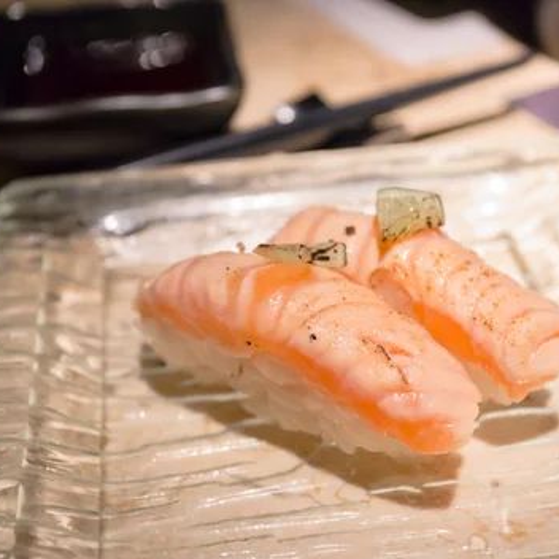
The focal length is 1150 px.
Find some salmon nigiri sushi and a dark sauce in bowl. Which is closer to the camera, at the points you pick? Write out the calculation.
Salmon nigiri sushi: pixel (312, 351), depth ≈ 22.7 cm
Dark sauce in bowl: pixel (110, 65), depth ≈ 33.4 cm
Compare the depths: 22.7 < 33.4
Answer: salmon nigiri sushi
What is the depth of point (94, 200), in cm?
27.6
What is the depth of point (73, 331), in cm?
25.4
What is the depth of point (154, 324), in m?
0.248
